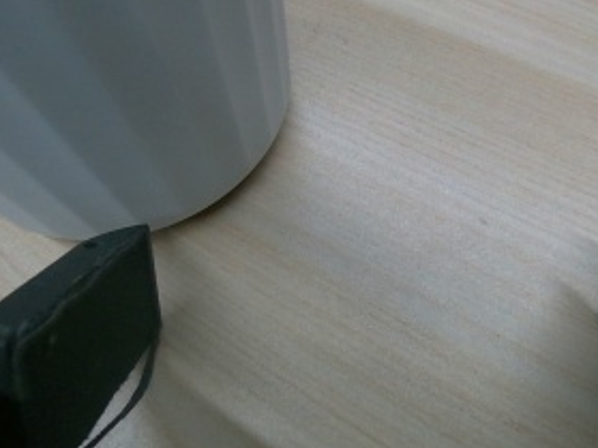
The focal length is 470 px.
(1) What's the camera depth reading for the jug at [91, 73]?
(a) 64 millimetres
(b) 114 millimetres
Solution: (a) 64 millimetres
(2) distance camera the surface at [326, 114]
(a) 123 millimetres
(b) 87 millimetres
Solution: (a) 123 millimetres
(3) Given the surface at [504, 56] and the surface at [208, 33], return the one farther from the camera.
(a) the surface at [208, 33]
(b) the surface at [504, 56]
Solution: (b) the surface at [504, 56]
(4) From where this photo was taken, how far away is the surface at [363, 386]?
(a) 93 millimetres
(b) 136 millimetres
Solution: (a) 93 millimetres
(5) is the surface at [416, 378] nearer to camera compared to the surface at [530, 127]
(a) Yes
(b) No
Solution: (a) Yes
